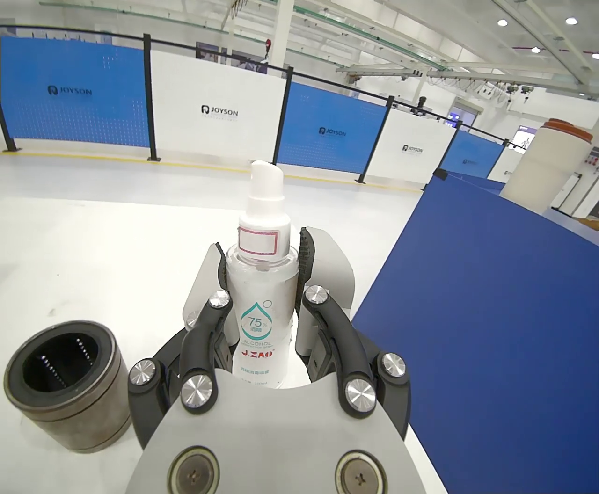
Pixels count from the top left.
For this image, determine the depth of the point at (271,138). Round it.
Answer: It's roughly 272 cm from the lens.
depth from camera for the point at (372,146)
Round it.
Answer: About 312 cm from the camera.
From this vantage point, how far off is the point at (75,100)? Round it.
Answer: The camera is 202 cm from the point at (75,100).
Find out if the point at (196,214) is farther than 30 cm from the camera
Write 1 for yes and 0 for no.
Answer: 1
